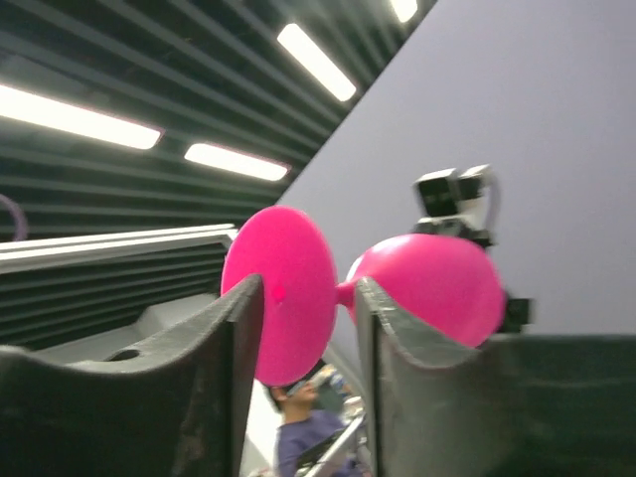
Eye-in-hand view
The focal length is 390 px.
For pixel (423,190) versus pixel (222,309), the deeper object is pixel (423,190).
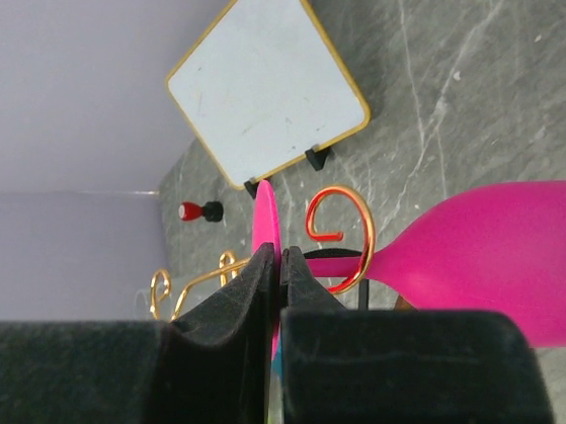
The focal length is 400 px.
For pixel (111,114) versus pixel (176,271), the deeper object is pixel (176,271).
